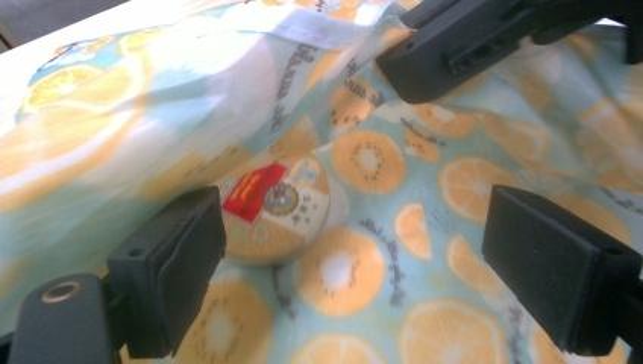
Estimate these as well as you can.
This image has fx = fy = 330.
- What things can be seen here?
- Fruit-print cloth, round object with red label, dark gripper parts
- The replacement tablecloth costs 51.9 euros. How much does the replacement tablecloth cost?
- It costs 51.9 euros.
- What's farther from the viewpoint: the spot at (182, 144) or the spot at (443, 144)? Answer in a sentence.
- The spot at (443, 144) is the farther one.
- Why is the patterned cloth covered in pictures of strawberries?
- It shows citrus and kiwi-like fruit slices, not strawberries.
- Kindly provide the distance between the point at (455, 175) and the red label at (250, 193). Tell me briefly.
- Around 12.2 centimeters, point to point.
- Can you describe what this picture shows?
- Dark gripper parts surround a rumpled pale blue fruit-print cloth, with a round object bearing a red label partly tucked under a fold.
- nearer the camera? the spot at (61, 191) or the red label at (250, 193)
Answer in a sentence.
- The spot at (61, 191) sits closer.
